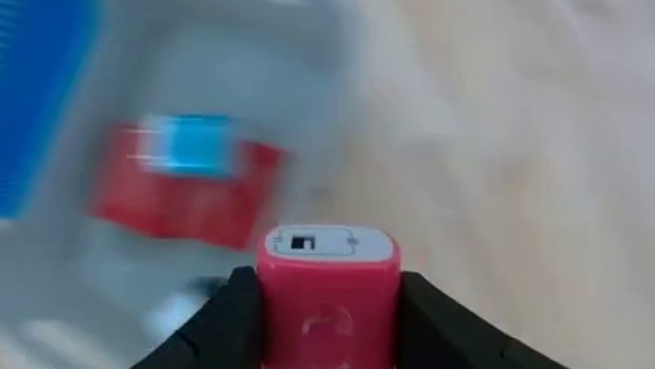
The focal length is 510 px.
range to the point at (584,194) - 25.7 cm.
lens-to-point at (413,70) distance - 27.7 cm.
measured depth of the point at (272,48) - 28.5 cm.
depth of the point at (397,338) - 9.4 cm.
d(the point at (233,102), the point at (413,70)) - 10.0 cm.
the point at (521,331) distance from viewpoint - 25.6 cm.
